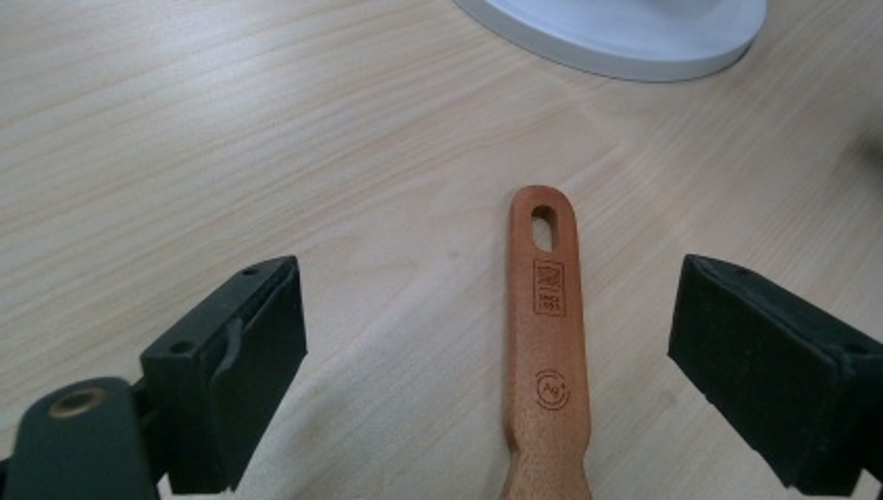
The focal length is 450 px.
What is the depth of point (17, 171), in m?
0.153
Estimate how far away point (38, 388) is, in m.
0.123
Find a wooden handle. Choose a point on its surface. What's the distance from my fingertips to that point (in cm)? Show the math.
Where the fingertips would meet: pixel (480, 280), depth ≈ 11.4 cm
Wooden handle: pixel (546, 411), depth ≈ 13.2 cm
Forward = object depth - fingertip depth = 13.2 - 11.4 = 1.8 cm
Right of the fingertips ≈ 2.1 cm
Down from the fingertips ≈ 4.0 cm
Distance = sqrt(forward^2 + right^2 + down^2) = sqrt(1.8^2 + 2.1^2 + 4.0^2) = 4.9 cm
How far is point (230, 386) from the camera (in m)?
0.066
